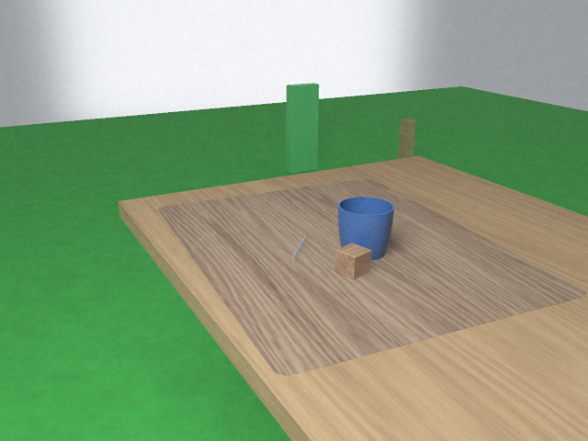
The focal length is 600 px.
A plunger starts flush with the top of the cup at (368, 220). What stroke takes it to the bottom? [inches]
2.4
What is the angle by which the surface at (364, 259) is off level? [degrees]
89
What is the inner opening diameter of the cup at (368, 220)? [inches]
2.8
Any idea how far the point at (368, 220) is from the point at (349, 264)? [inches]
2.6
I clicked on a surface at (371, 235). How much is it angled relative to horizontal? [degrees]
85
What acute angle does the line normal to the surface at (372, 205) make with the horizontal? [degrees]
2
